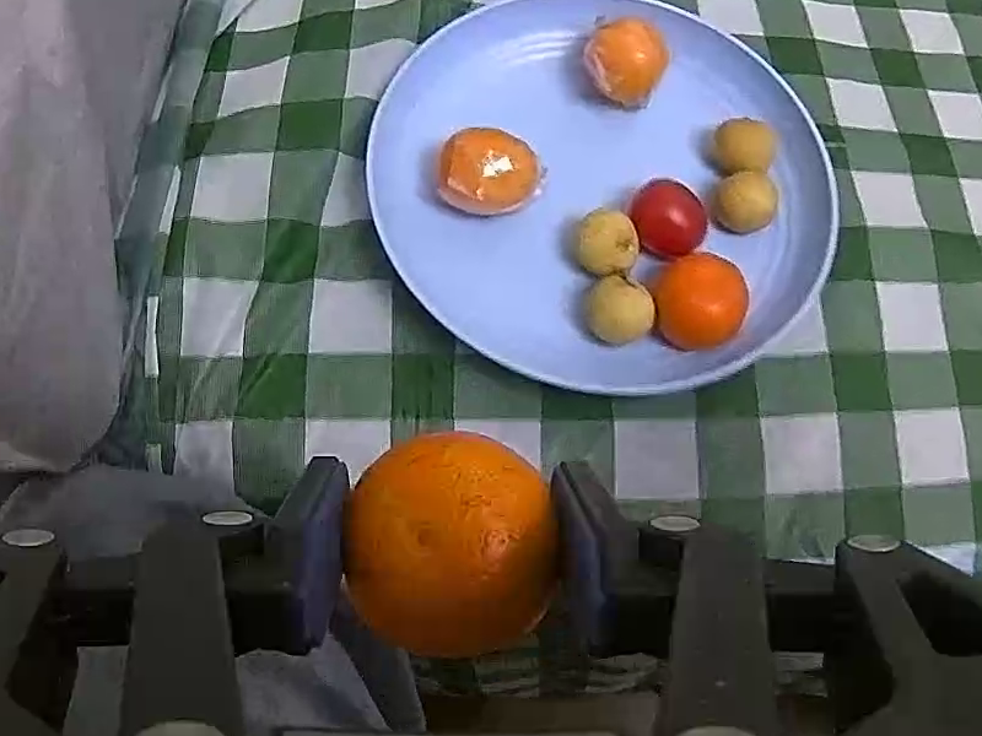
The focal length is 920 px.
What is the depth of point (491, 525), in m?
0.120
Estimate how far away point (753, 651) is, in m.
0.072
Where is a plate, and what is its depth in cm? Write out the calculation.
Position in the image: (503, 285)
Opposite edges: (368, 164), (836, 222)
Apparent size = √((836 − 368)² + (222 − 164)²) = 472 px
Real size ≈ 19.4 cm
Distance from the camera = focal length × real size / apparent size = 920 × 19.4 / 472 = 37.8 cm
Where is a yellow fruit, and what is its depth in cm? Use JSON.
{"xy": [742, 201], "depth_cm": 36.4}
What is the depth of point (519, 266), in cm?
36.3
